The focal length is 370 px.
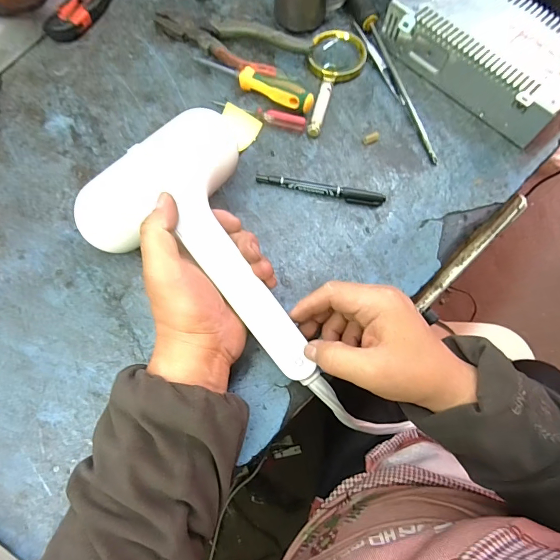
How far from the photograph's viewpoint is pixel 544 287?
1284 millimetres

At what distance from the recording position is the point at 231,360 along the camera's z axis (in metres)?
0.300

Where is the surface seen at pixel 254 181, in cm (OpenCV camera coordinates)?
(-2.9, -10.4, 41.4)

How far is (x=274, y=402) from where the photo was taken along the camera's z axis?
33.3 cm

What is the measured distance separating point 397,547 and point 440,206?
32.8cm

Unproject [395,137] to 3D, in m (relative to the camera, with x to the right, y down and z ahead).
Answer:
(0.129, -0.158, 0.451)

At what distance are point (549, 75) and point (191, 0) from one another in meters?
0.426

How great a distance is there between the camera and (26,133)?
423 mm

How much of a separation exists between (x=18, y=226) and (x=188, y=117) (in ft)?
0.707

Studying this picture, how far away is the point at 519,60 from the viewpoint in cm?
43.2

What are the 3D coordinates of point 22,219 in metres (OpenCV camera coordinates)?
(-0.272, -0.062, 0.386)

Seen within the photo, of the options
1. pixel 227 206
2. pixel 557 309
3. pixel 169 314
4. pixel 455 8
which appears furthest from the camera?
pixel 557 309

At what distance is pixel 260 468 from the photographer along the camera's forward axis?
3.286 feet

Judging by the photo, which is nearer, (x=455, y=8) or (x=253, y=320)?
(x=253, y=320)

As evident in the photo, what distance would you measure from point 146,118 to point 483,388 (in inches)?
17.10

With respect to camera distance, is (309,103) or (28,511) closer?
(28,511)

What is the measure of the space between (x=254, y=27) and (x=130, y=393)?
437 millimetres

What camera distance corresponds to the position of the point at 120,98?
0.448 metres

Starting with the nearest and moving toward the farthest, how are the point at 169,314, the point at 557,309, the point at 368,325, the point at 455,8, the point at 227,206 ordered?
the point at 169,314
the point at 368,325
the point at 227,206
the point at 455,8
the point at 557,309

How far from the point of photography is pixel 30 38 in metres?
0.458

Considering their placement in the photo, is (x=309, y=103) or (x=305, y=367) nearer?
(x=305, y=367)

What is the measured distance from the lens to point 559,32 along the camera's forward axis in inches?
17.76

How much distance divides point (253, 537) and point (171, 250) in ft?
3.344
